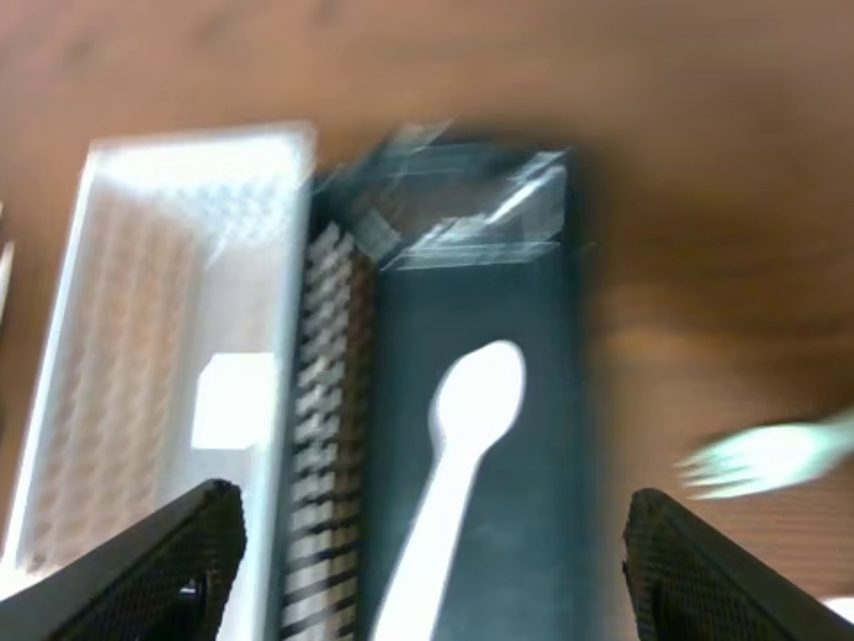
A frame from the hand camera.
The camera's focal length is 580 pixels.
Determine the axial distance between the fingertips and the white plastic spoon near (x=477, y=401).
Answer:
Still 179 millimeters.
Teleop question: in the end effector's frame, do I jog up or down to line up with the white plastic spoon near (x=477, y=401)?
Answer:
Go down.
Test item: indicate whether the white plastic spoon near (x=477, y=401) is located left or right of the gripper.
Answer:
My answer: right.
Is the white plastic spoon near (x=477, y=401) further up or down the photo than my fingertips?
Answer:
In the photo, the white plastic spoon near (x=477, y=401) appears further up.
